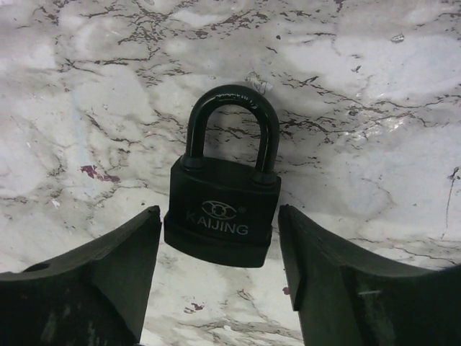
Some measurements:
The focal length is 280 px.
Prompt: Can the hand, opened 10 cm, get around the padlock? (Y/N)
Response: Y

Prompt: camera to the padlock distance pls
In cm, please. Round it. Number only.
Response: 13

